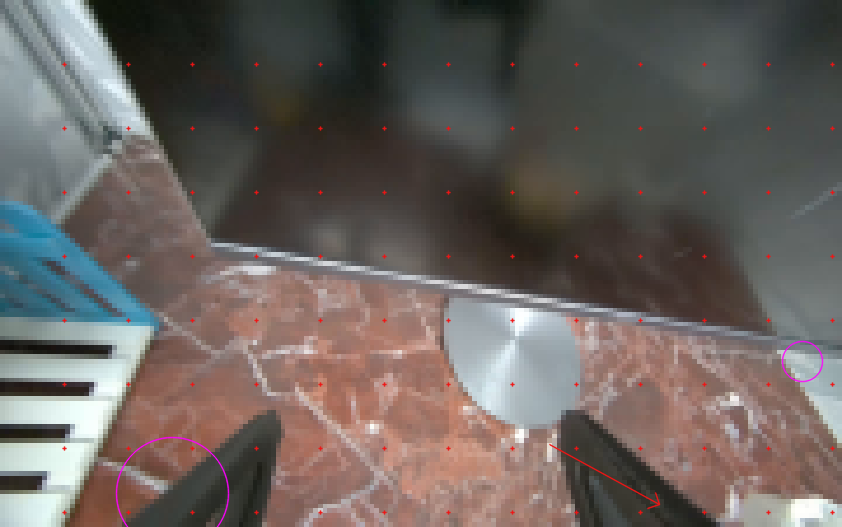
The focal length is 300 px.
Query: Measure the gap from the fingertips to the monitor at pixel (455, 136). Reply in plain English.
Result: From the end effector fingertips to the monitor at pixel (455, 136) it is 9.4 centimeters.
